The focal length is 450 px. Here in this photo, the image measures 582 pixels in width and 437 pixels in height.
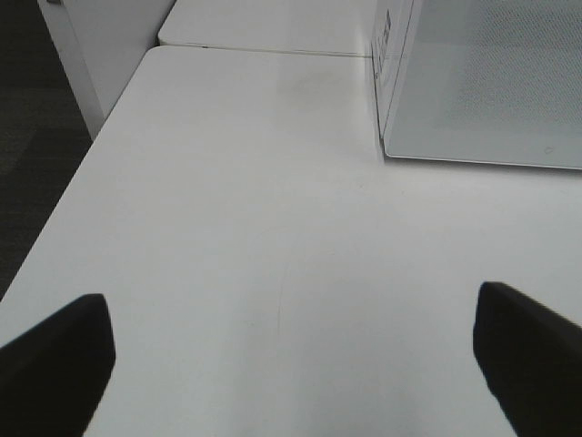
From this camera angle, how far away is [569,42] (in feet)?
1.33

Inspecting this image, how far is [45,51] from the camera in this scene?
2.20 m

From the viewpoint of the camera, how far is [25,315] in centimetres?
39.2

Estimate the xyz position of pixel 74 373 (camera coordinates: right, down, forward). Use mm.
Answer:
(-48, 39, 101)

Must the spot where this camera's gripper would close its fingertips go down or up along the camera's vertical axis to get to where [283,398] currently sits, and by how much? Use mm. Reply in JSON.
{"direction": "down", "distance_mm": 122}

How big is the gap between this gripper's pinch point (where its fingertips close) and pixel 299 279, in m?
0.31

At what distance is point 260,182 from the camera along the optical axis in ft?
1.67

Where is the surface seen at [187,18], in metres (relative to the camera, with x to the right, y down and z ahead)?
(-0.171, -0.304, 0.764)

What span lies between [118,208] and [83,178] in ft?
0.22

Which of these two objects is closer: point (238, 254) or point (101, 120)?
point (238, 254)

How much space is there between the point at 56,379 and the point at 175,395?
282 mm

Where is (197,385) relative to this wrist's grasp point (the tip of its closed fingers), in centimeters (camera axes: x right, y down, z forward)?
(-7.2, 11.5, 23.4)

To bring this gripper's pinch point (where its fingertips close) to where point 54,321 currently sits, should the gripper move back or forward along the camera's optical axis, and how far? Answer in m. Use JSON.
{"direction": "back", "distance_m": 0.021}

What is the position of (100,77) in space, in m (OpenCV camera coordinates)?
(-0.231, -0.148, 0.554)

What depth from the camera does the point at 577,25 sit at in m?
0.39

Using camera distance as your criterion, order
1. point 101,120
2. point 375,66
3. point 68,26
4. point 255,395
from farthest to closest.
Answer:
1. point 375,66
2. point 101,120
3. point 68,26
4. point 255,395

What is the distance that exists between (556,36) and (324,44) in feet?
1.25

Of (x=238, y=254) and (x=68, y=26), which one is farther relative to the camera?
(x=68, y=26)

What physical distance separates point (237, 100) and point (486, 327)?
1.771 ft

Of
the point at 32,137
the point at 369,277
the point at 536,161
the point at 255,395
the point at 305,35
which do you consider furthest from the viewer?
the point at 32,137

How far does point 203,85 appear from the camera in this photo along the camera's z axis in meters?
0.64

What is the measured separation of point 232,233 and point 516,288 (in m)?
0.28

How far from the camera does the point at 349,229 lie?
464 millimetres

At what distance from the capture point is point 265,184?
1.662ft

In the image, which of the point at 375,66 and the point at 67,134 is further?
the point at 67,134

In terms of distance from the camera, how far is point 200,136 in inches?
22.12

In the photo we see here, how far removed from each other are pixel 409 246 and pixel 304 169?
0.494ft
